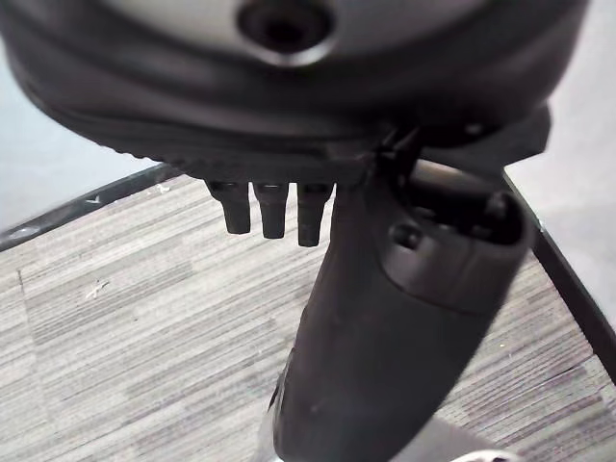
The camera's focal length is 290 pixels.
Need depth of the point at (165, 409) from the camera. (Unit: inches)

Close to 24.0 in.

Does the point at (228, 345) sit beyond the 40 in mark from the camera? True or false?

false

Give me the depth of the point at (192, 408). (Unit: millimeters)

It's about 606 mm away.

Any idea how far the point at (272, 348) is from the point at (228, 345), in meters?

About 0.099 m.

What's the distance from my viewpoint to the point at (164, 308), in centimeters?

68.0 cm from the camera.

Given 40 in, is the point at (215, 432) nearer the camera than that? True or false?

true

